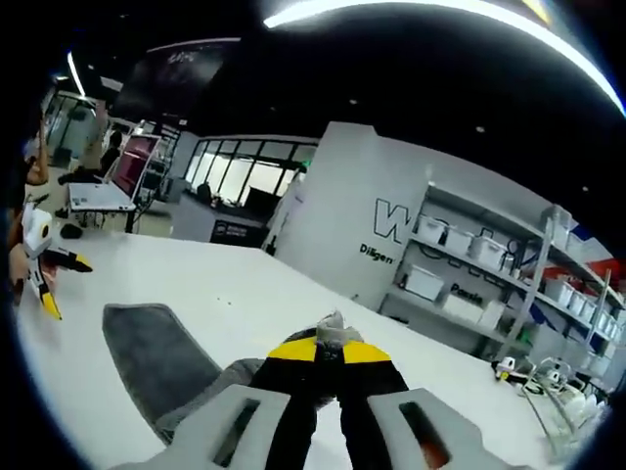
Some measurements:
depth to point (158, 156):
4.08 m
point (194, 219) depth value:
2.36 m
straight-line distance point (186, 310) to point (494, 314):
2.49 m
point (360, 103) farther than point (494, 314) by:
0.63 m
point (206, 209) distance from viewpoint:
2.22 m
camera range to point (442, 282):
1.91 m
